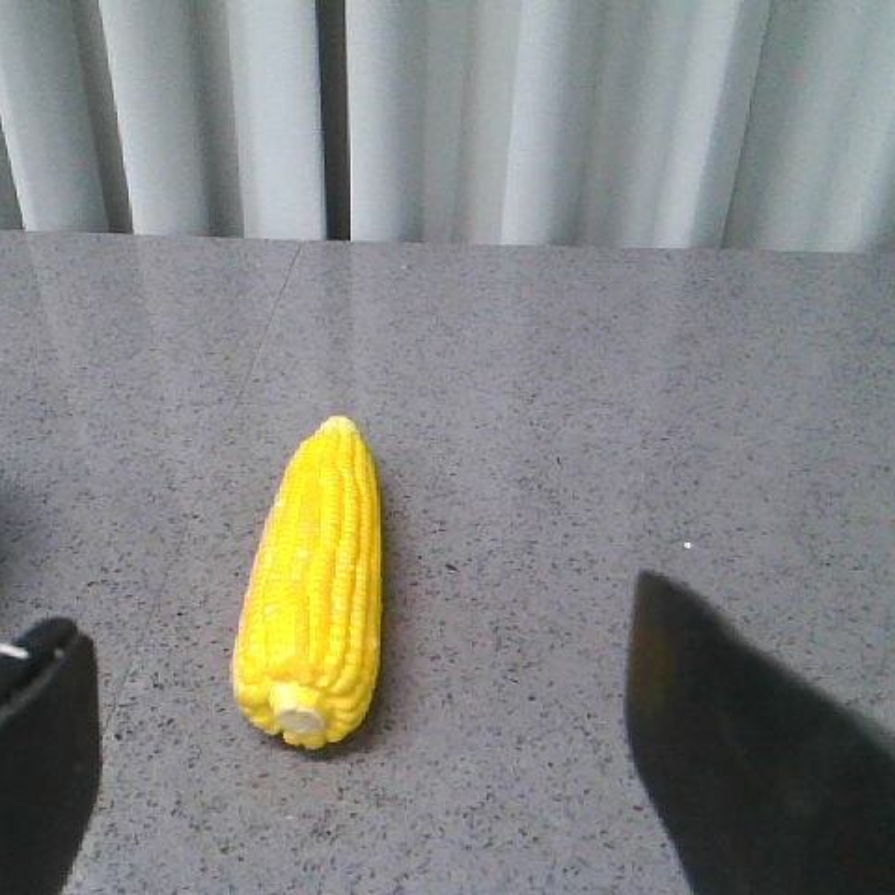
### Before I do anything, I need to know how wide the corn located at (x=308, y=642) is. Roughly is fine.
Looks like 5 cm.

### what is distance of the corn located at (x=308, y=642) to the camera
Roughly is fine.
31 cm or so.

